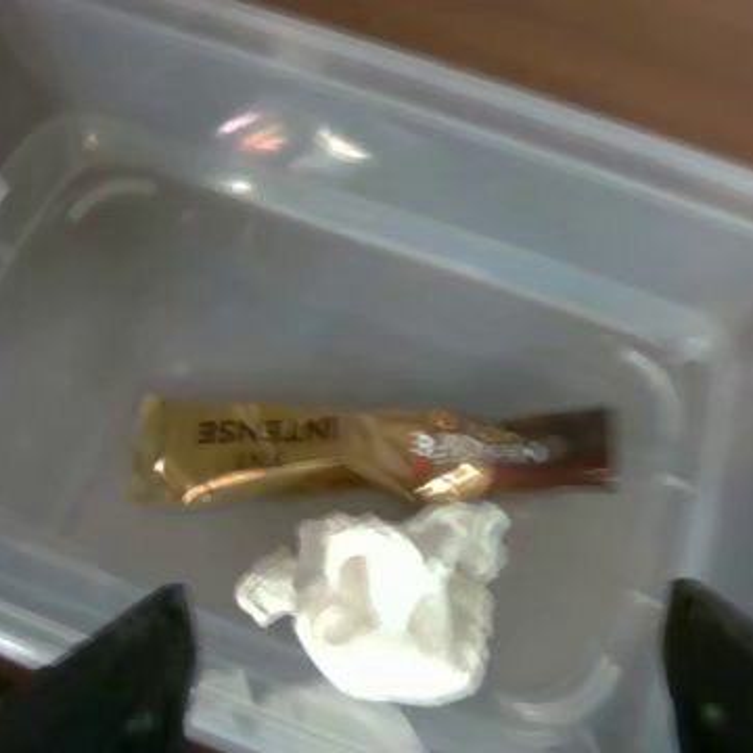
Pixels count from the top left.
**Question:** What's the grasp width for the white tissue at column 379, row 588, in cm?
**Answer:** 8.3 centimeters

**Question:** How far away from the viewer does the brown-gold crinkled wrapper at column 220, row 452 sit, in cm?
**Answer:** I'd say 24.8 centimeters.

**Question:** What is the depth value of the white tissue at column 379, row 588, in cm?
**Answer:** Estimated at 19.4 centimeters.

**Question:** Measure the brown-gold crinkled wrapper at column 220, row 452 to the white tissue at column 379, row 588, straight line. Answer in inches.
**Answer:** Roughly 3.5 inches in a straight line.

